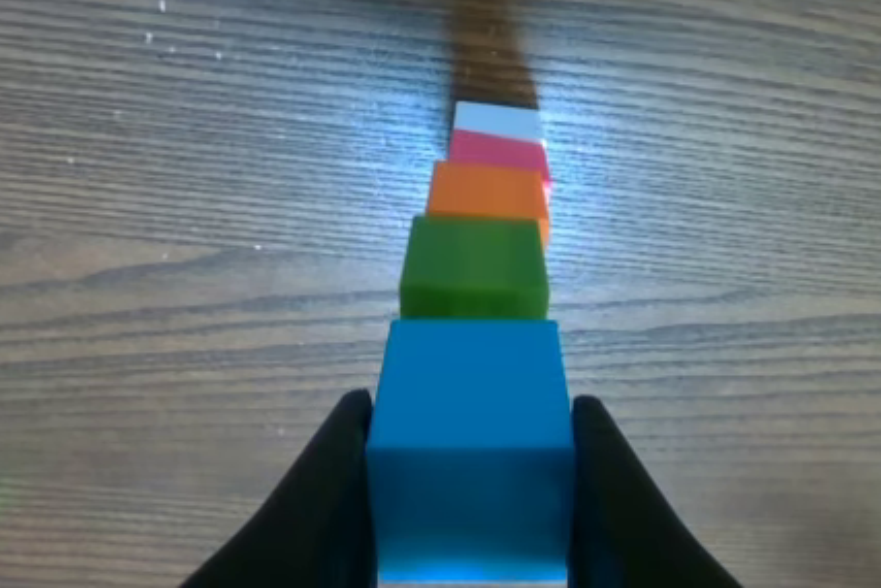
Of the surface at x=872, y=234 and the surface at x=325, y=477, the surface at x=872, y=234 is lower.
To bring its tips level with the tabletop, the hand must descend 5.0 inches.
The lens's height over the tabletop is 8.0 inches.
